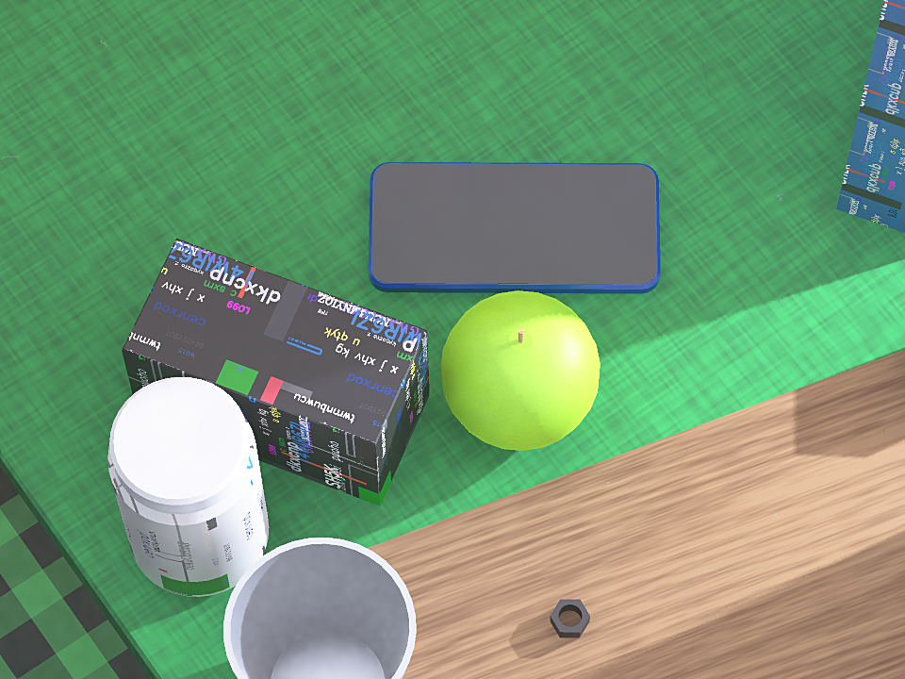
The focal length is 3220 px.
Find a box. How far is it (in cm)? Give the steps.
Position in the image: (287, 366)
Endpoints: (138, 318), (416, 423)
Apparent size = sqrt((416 - 138)^2 + (423 - 318)^2) = 297 px
Physical size ≈ 14.3 cm
Distance = focal length * physical size / apparent size = 3220 * 14.3 / 297 = 155.0 cm
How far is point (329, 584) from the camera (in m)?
1.45
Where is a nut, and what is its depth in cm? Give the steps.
Position in the image: (574, 607)
Endpoints: (568, 636), (571, 598)
Apparent size = sqrt((571 - 568)^2 + (636 - 598)^2) = 38 px
Physical size ≈ 1.8 cm
Distance = focal length * physical size / apparent size = 3220 * 1.8 / 38 = 152.5 cm
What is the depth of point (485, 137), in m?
1.60
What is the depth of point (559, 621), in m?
1.49
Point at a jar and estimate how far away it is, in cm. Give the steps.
Position in the image: (189, 486)
Endpoints: (118, 504), (259, 469)
Apparent size = sqrt((259 - 118)^2 + (504 - 469)^2) = 145 px
Physical size ≈ 6.4 cm
Distance = focal length * physical size / apparent size = 3220 * 6.4 / 145 = 142.1 cm
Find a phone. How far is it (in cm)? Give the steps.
Position in the image: (514, 227)
Endpoints: (370, 227), (659, 228)
Apparent size = sqrt((659 - 370)^2 + (228 - 227)^2) = 289 px
Physical size ≈ 14.1 cm
Distance = focal length * physical size / apparent size = 3220 * 14.1 / 289 = 157.1 cm
